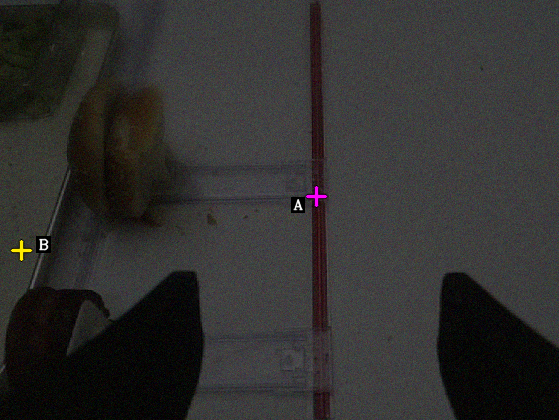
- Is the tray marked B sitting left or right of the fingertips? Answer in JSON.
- {"result": "left"}
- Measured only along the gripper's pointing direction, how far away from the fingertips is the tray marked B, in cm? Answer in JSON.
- {"result_cm": 22.8}
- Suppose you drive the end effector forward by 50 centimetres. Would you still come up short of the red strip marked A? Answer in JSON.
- {"result": false}
